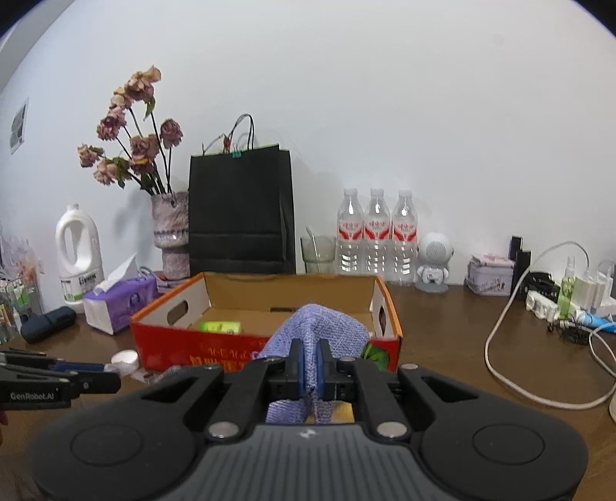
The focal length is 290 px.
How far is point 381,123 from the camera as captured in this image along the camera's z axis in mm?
608

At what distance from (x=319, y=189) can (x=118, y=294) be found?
20.33 inches

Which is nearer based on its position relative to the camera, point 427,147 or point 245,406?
point 245,406

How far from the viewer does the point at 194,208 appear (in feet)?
2.152

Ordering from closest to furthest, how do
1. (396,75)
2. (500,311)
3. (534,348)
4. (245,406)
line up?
1. (245,406)
2. (534,348)
3. (500,311)
4. (396,75)

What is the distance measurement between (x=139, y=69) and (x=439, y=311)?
1.201 meters

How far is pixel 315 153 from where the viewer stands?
0.668m

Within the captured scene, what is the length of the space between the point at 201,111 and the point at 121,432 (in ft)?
2.886

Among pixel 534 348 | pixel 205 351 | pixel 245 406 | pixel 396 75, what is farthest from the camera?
pixel 396 75

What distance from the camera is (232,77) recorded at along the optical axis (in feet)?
2.124

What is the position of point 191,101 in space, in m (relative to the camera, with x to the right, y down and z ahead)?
(-0.354, -0.530, 0.694)

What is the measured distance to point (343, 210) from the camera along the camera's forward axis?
2.160ft

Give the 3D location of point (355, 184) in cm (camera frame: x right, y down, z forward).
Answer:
(11.4, -22.7, 66.7)

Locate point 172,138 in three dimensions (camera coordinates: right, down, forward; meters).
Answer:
(-0.326, -0.331, 0.570)

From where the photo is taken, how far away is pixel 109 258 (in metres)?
0.948

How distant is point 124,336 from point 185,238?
35.9cm

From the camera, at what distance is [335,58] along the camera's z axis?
57.8 centimetres

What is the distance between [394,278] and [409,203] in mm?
186

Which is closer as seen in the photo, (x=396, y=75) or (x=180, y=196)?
(x=396, y=75)

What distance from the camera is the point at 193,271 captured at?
69.2cm

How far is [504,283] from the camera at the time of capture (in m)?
0.563

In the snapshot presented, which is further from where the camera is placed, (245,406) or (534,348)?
(534,348)

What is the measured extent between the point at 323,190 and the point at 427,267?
31.3cm
